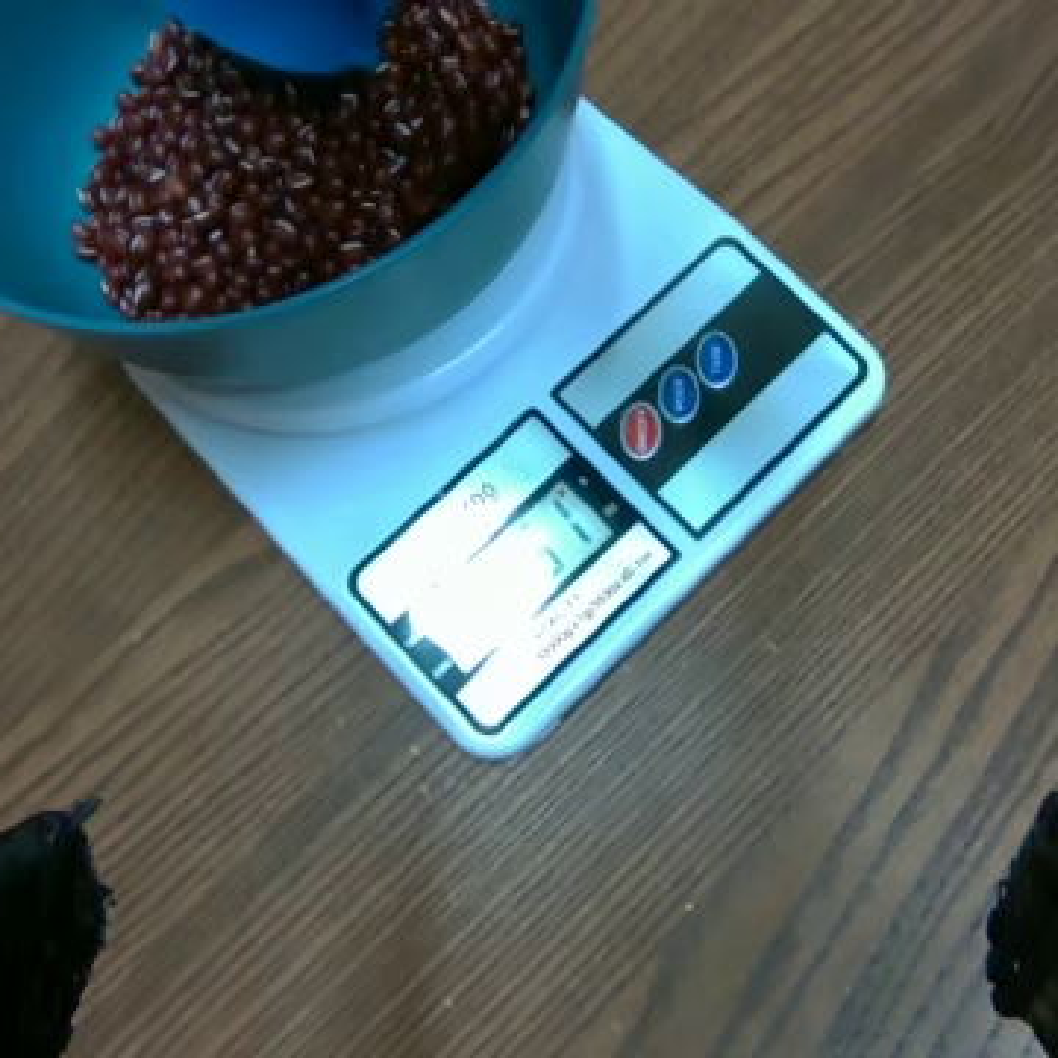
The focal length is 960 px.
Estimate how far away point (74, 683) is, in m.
0.266
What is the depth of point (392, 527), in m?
0.249
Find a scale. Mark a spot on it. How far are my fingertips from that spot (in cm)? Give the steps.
Where the fingertips would meet: at (558, 870), depth ≈ 9.5 cm
Scale: at (501, 486), depth ≈ 25.0 cm
Forward = object depth - fingertip depth = 25.0 - 9.5 = 15.5 cm
Right of the fingertips ≈ -1.7 cm
Down from the fingertips ≈ -4.6 cm
Distance = sqrt(forward^2 + right^2 + down^2) = sqrt(15.5^2 + (-1.7)^2 + (-4.6)^2) = 16.3 cm
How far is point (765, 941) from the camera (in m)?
0.231
